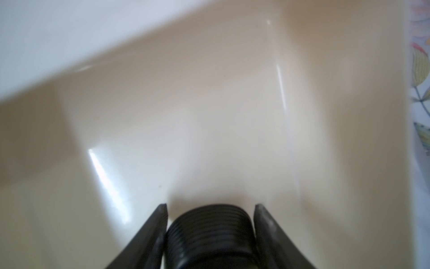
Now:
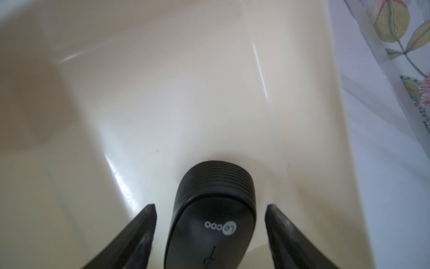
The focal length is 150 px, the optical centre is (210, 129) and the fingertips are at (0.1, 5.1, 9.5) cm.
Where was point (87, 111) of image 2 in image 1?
[84, 145]
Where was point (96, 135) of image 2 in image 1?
[91, 170]
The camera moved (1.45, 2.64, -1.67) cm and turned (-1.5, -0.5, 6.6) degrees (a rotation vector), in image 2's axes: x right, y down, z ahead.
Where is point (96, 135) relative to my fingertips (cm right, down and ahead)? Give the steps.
Same point in image 1: (91, 170)
Lens distortion: small
With the camera's turn undone = (91, 170) rotated by (1.5, 0.5, -6.6) degrees = (99, 179)
Parallax in y = 179 − 135 = 44 px
Pixels from centre = 179 − 129 = 50 px
Depth = (focal length × move down − pixels from centre × move ahead) ÷ parallax = (150 × 2.64 − 50 × (-1.67)) ÷ 44 = (396 − (-83.5)) ÷ 44 = 479.5 ÷ 44 = 10.9 cm
Right of the camera = (x − centre x) × depth ÷ focal length = (96 − 210) × 10.9 ÷ 150 = -8.3 cm
Down from the camera = (y − centre y) × depth ÷ focal length = (135 − 129) × 10.9 ÷ 150 = 0.4 cm
From the fingertips = (right, down, depth) − fingertips = (-8.3, 0.4, 10.9) − (0.1, 5.1, 9.5) = (-8.4, -4.7, 1.4) cm
Would closing now pinch that exact spot? no
